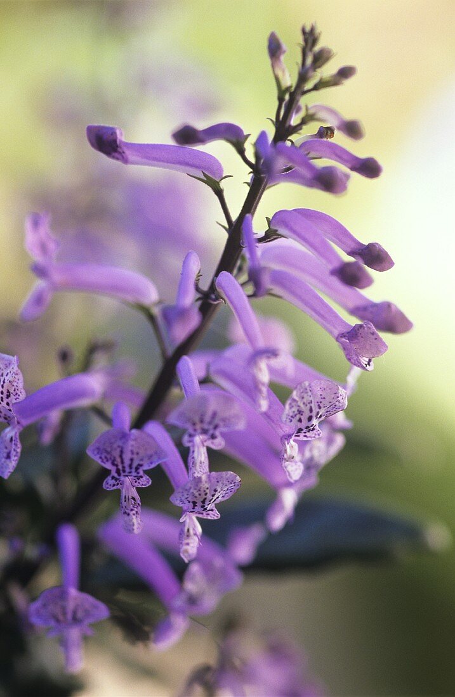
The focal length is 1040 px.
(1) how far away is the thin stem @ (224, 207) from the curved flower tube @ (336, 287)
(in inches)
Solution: about 0.9 inches
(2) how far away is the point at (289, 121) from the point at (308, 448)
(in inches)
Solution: about 2.1 inches
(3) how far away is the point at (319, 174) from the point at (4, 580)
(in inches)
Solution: about 4.4 inches
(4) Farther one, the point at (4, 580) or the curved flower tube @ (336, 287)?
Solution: the point at (4, 580)
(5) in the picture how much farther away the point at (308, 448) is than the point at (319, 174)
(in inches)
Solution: about 1.1 inches
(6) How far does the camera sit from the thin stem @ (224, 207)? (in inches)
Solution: about 6.1 inches
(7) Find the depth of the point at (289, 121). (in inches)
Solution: about 5.9 inches
